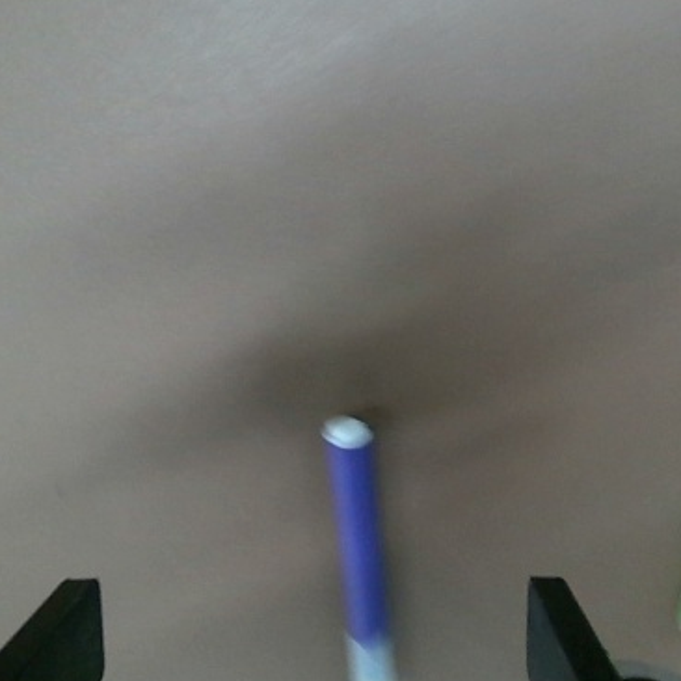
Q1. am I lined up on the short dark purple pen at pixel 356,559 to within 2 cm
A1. No

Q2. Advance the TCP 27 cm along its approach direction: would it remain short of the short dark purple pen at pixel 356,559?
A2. No

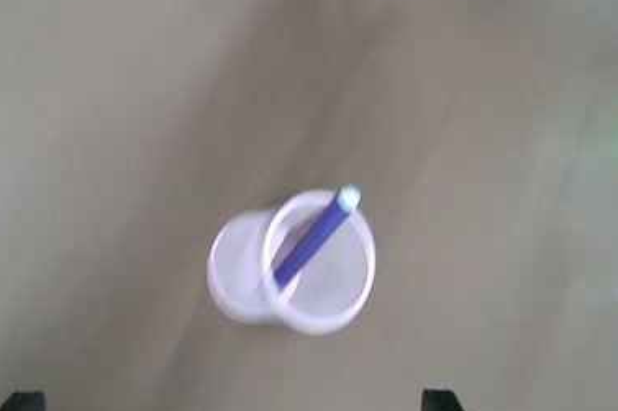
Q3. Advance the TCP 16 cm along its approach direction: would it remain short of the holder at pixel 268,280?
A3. Yes

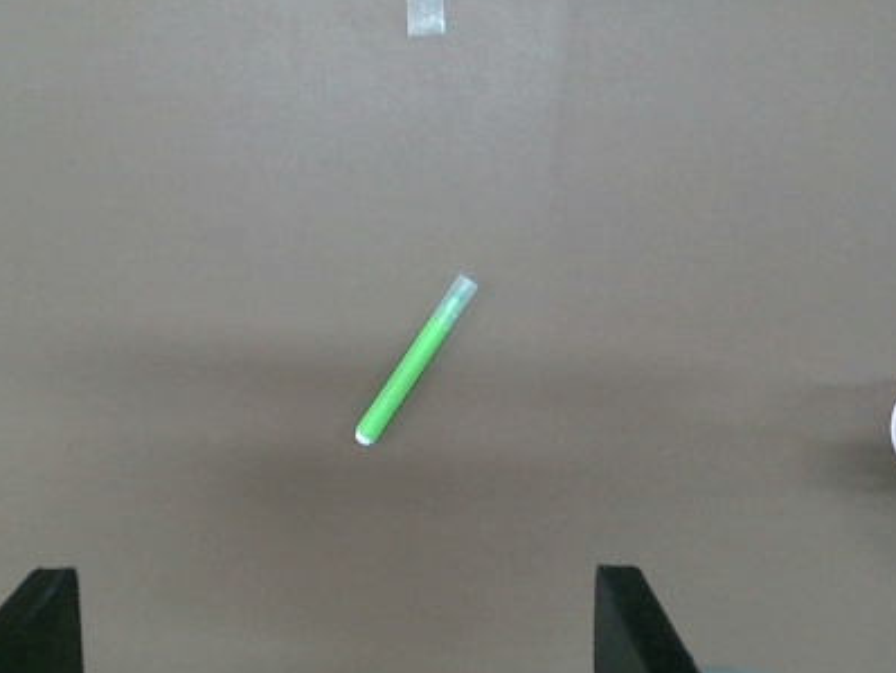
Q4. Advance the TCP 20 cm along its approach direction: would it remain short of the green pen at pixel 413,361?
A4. Yes

